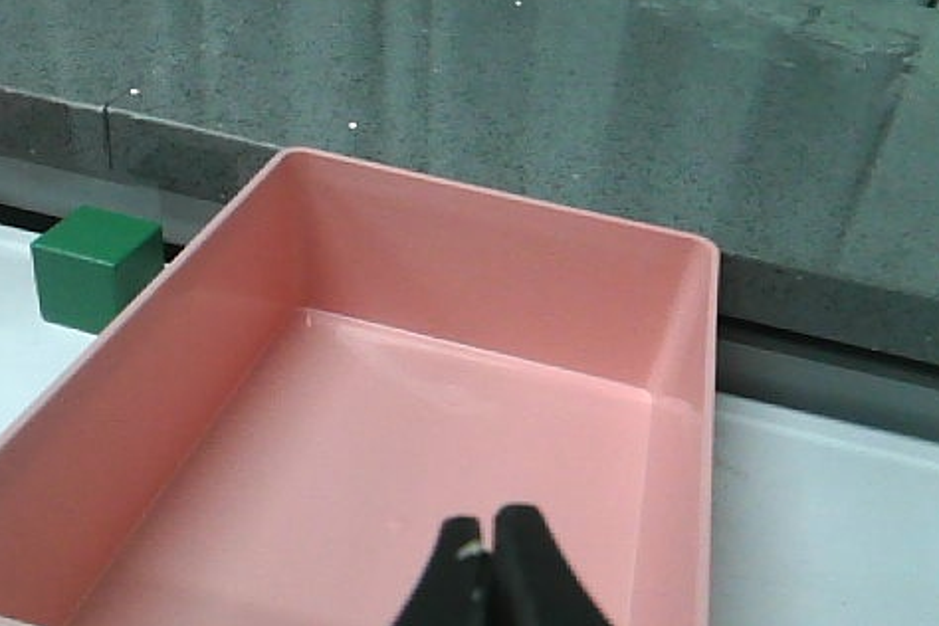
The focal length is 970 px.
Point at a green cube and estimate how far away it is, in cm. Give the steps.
Position in the image: (98, 258)
Edge pixels: (42, 312), (135, 218)
Apparent span = √((135 − 42)² + (312 − 218)²) = 132 px
Real span ≈ 7.2 cm
Distance from the camera = focal length × real span / apparent span = 970 × 7.2 / 132 = 52.9 cm
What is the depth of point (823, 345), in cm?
54.1
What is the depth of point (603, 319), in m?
0.534
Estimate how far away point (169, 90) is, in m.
0.587
